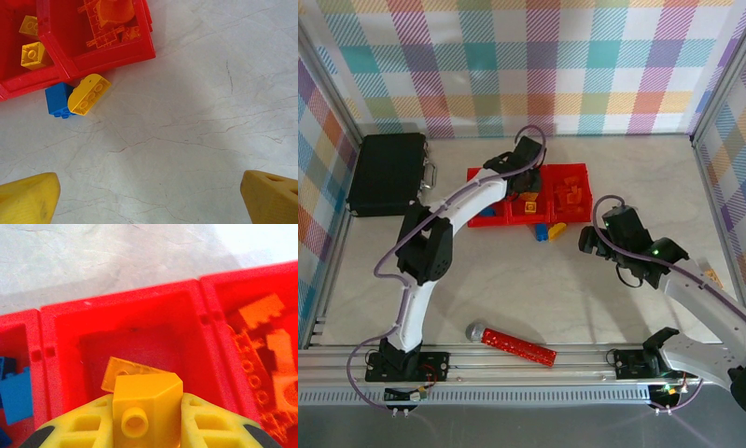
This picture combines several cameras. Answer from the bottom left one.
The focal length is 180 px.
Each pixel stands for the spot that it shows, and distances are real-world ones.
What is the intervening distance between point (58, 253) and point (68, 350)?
151 millimetres

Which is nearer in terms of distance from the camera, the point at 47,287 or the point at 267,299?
the point at 267,299

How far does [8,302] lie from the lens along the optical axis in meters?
0.212

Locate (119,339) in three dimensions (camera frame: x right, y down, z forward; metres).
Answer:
(-0.029, 0.004, 0.199)

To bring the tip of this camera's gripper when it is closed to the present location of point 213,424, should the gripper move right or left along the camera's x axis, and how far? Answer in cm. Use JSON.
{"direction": "right", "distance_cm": 2.5}

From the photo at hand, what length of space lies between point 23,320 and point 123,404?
10.5 centimetres

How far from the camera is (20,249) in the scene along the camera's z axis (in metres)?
0.228

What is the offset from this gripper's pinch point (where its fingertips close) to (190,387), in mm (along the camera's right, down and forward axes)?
(44, 16, 94)

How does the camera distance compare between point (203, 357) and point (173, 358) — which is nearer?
point (203, 357)

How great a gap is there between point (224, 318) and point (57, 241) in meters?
0.226

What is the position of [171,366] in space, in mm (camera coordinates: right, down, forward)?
(27, 33, 200)

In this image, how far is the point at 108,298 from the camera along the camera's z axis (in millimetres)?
134

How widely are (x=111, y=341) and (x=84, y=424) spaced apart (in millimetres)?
131

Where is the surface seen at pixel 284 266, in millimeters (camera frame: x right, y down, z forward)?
(114, -58, 149)

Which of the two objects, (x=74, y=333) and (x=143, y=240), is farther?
(x=143, y=240)

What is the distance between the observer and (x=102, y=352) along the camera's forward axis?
0.644ft

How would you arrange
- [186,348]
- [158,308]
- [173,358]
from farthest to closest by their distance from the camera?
[173,358] > [186,348] > [158,308]

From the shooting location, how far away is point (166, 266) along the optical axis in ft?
0.756

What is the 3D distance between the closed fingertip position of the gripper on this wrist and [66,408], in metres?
0.060

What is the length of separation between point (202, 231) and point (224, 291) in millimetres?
139

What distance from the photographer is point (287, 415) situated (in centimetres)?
17.2

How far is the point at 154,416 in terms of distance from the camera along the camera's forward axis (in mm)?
70

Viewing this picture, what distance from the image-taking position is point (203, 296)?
0.138 meters

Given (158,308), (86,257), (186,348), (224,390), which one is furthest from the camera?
(86,257)

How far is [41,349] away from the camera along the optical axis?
0.404 feet

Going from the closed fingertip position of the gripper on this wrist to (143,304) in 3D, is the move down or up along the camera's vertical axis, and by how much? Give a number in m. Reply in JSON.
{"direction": "up", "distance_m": 0.060}
